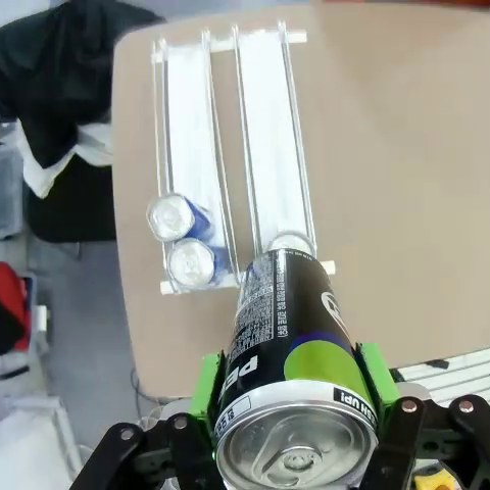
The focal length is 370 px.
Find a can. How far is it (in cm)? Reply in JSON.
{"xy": [176, 218], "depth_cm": 37.5}
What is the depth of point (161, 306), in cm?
51.6
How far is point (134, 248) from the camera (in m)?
0.514
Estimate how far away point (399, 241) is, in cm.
52.0
